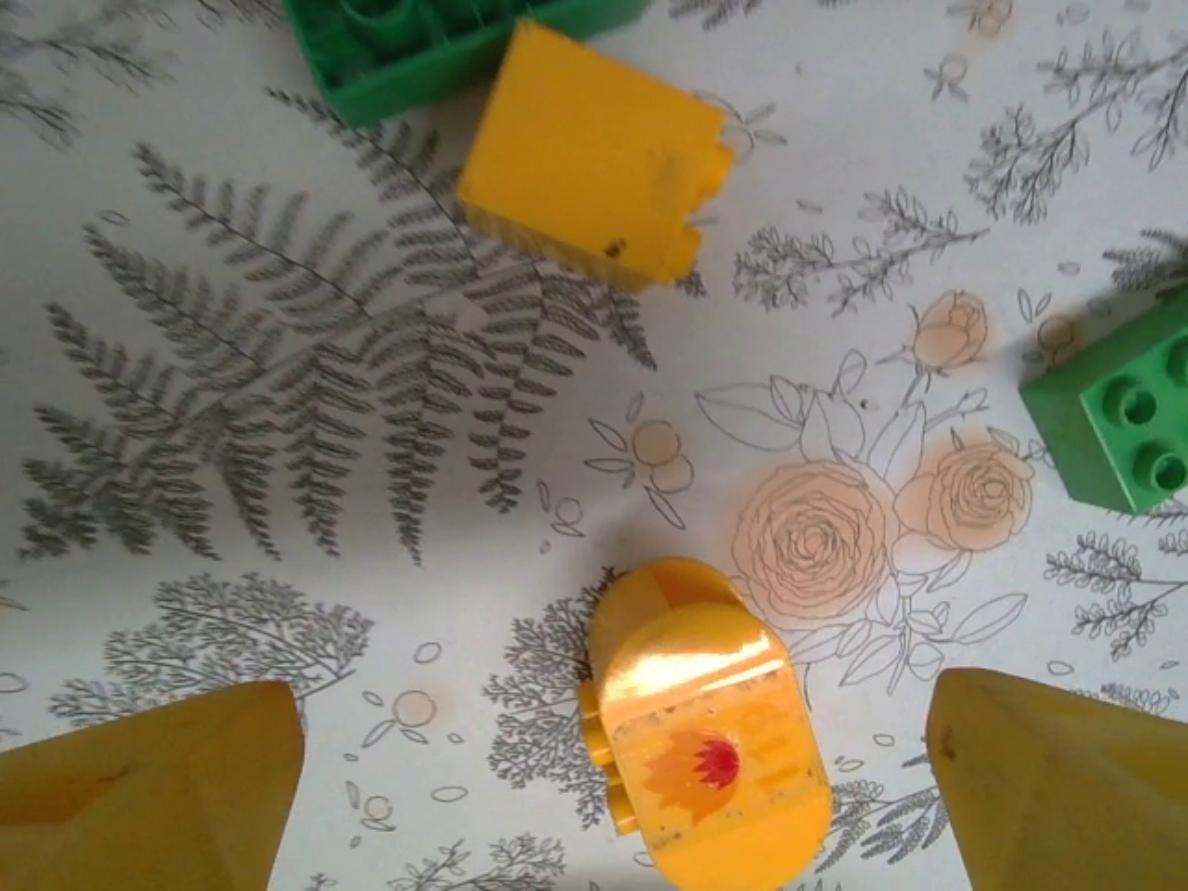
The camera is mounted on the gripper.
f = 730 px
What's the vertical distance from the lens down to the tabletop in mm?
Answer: The camera is at 159 mm.
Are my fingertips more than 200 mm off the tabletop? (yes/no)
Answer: no
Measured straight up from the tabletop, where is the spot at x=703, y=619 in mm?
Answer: It's 31 mm up.
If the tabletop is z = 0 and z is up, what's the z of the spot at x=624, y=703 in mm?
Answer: Its height is 31 mm.
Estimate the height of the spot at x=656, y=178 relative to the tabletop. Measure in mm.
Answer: Its height is 31 mm.
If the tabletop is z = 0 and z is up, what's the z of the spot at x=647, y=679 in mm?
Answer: Its height is 32 mm.
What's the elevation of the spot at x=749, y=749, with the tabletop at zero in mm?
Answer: Its height is 32 mm.
